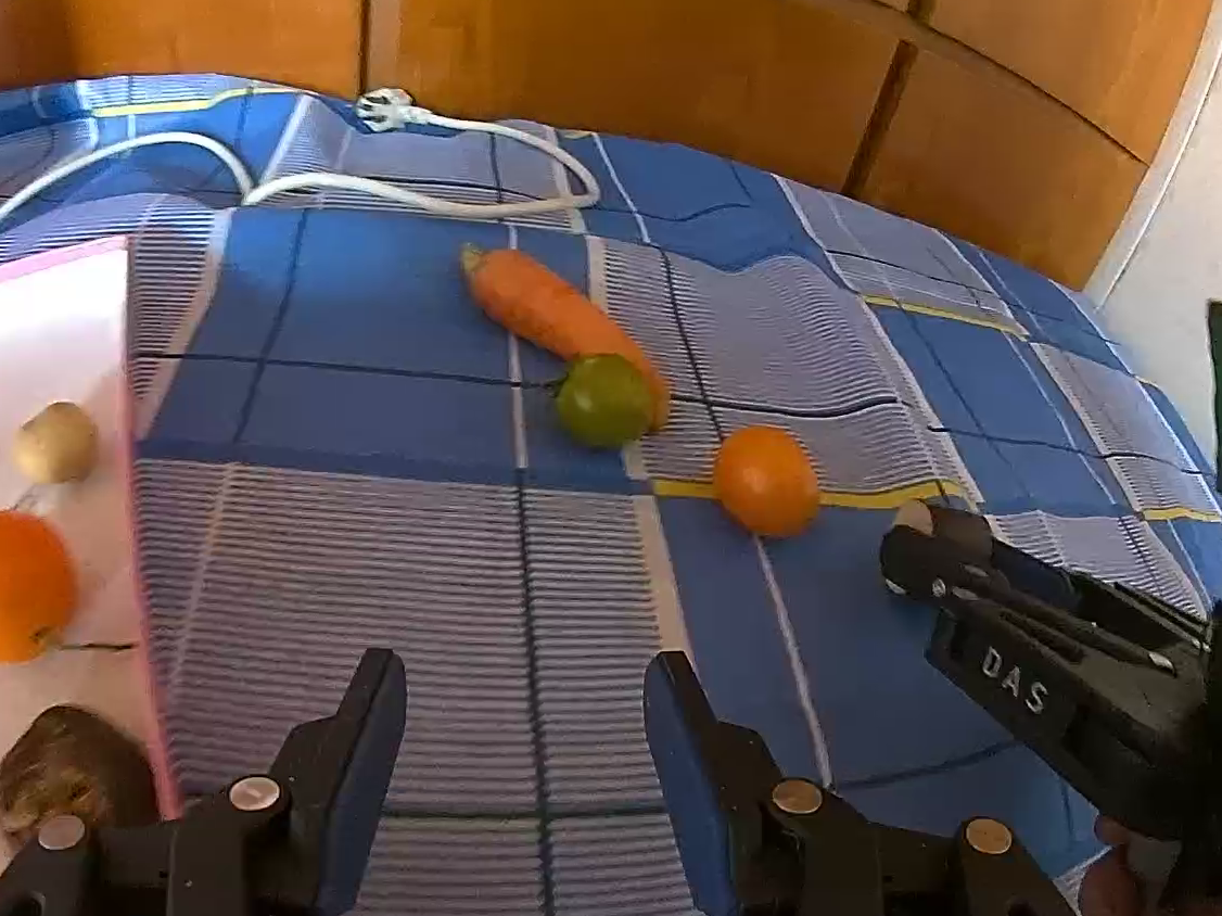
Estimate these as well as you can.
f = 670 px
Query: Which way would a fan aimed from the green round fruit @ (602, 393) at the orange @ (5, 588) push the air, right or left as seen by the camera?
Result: left
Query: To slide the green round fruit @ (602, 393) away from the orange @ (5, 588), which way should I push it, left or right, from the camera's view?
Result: right
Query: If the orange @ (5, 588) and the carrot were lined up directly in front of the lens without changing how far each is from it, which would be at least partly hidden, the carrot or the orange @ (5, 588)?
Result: the carrot
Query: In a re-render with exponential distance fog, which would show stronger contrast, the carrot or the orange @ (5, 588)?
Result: the orange
